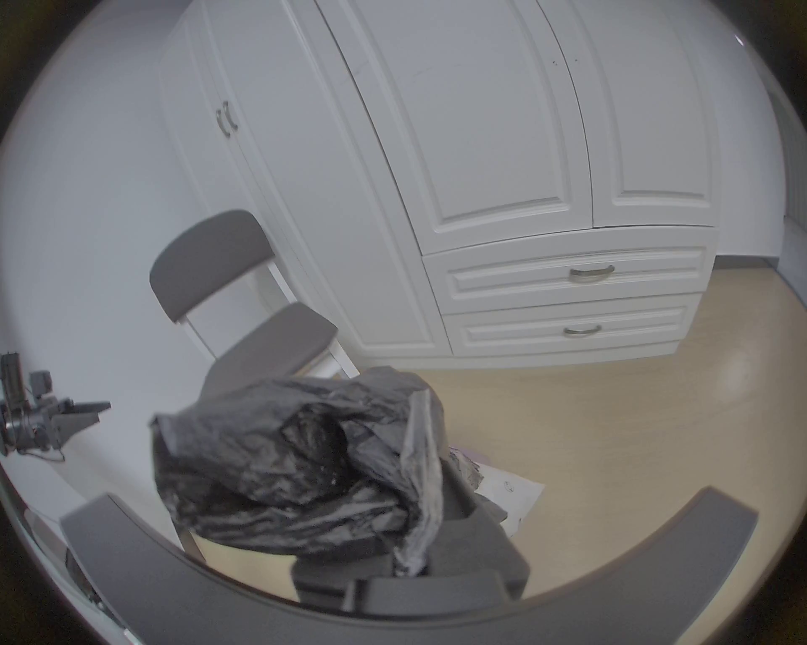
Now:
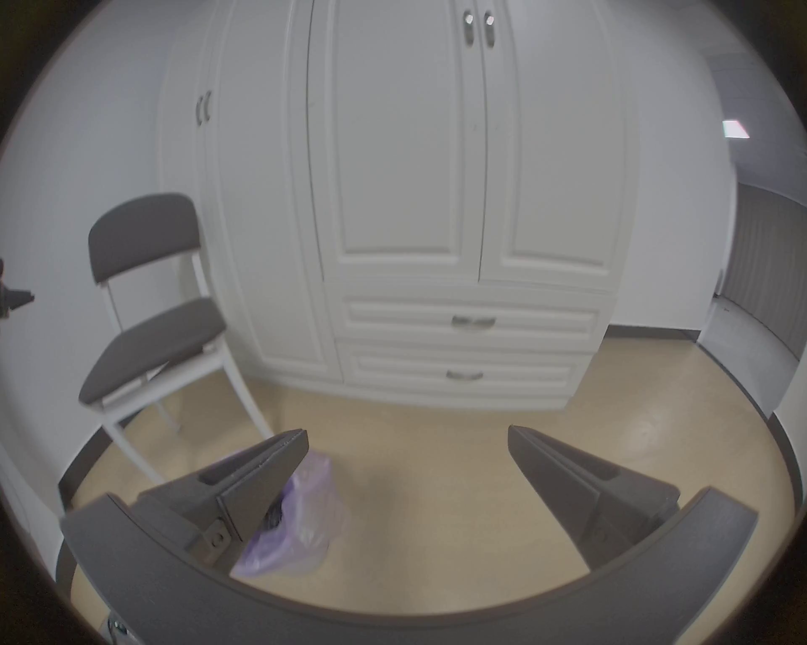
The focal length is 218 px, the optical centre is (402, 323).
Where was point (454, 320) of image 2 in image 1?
[571, 273]
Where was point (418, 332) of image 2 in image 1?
[533, 292]
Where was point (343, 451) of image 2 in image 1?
[466, 426]
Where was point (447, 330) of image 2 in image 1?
[564, 285]
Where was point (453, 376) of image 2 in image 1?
[570, 332]
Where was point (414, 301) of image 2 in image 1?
[527, 260]
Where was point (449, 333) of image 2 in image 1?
[566, 288]
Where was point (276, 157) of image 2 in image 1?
[334, 139]
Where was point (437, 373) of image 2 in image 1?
[553, 332]
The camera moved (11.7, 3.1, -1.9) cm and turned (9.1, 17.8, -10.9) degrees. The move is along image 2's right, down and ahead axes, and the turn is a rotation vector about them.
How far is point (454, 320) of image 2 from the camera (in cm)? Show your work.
Same point in image 1: (571, 273)
Lens distortion: too large to triangulate
Depth ≈ 54.7 cm
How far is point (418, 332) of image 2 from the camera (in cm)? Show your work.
Same point in image 1: (533, 292)
Lens distortion: too large to triangulate
Depth ≈ 58.4 cm
